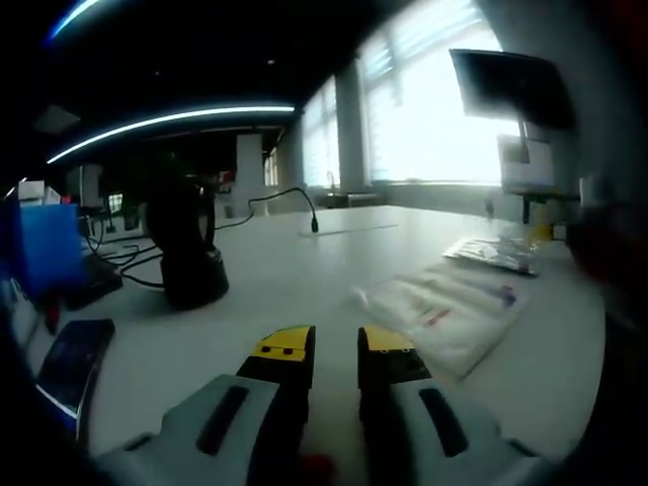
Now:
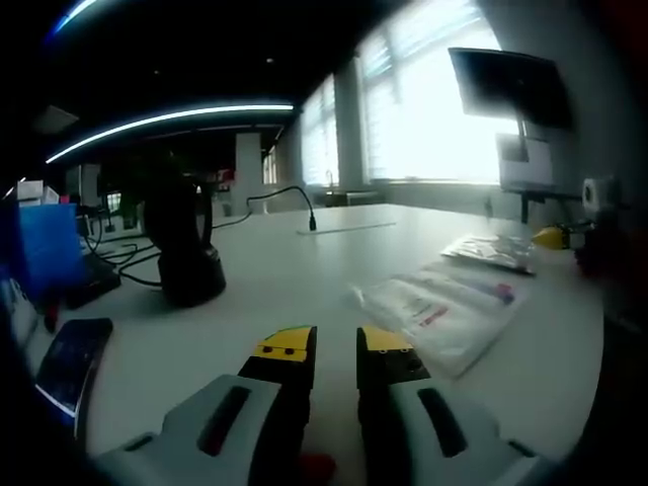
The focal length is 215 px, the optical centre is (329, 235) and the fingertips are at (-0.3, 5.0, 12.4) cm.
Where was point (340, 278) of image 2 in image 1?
[343, 280]
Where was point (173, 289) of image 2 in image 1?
[176, 290]
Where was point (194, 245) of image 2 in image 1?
[197, 246]
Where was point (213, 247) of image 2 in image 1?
[215, 248]
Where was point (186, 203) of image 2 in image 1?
[189, 204]
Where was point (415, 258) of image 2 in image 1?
[417, 260]
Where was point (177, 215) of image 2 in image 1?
[180, 216]
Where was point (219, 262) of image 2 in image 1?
[221, 264]
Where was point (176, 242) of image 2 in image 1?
[179, 243]
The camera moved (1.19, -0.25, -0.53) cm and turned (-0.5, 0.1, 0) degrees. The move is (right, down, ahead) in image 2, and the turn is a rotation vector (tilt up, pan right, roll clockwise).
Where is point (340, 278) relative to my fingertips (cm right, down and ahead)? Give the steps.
In image 1: (343, 280)
Lens distortion: small
Without the rotation = (343, 280) rotated by (0.5, -0.1, 0) degrees = (343, 278)
Disparity in x = 343 - 340 = 3 px, too small to triangulate
Estimated depth: about 26.7 cm
Right of the camera: about 1.4 cm
Down from the camera: about 5.5 cm
From the fingertips = (right, down, depth) - fingertips = (1.4, 5.5, 26.7) - (-0.3, 5.0, 12.4) = (1.7, 0.5, 14.3) cm
Between the fingers? no
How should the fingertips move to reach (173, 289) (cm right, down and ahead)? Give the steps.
In image 1: (176, 290)
Lens distortion: too large to triangulate
Estimated depth: about 17.9 cm
Right of the camera: about -16.6 cm
Down from the camera: about 5.7 cm
From the fingertips = (right, down, depth) - fingertips = (-16.6, 5.7, 17.9) - (-0.3, 5.0, 12.4) = (-16.3, 0.7, 5.5) cm
Between the fingers? no
